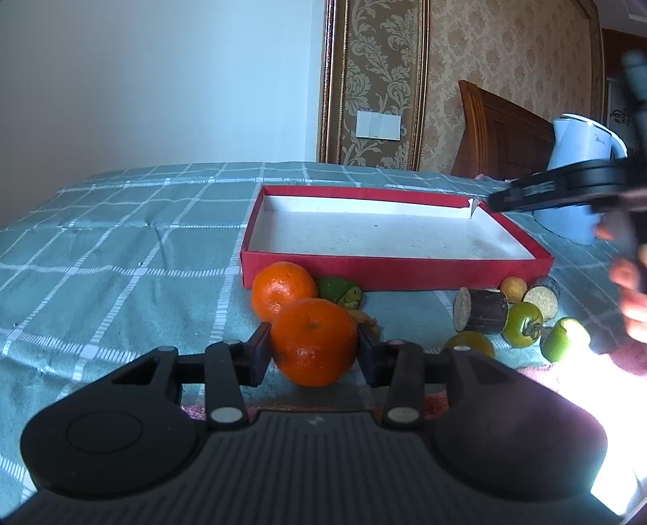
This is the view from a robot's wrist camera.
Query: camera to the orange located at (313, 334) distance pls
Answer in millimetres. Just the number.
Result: 125
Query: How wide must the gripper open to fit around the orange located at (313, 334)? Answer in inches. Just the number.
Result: 1.5
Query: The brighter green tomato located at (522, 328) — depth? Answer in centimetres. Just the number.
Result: 17.1
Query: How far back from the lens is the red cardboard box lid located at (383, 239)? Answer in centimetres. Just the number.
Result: 32.9
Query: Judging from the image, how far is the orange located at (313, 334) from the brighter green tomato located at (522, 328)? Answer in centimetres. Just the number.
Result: 15.5
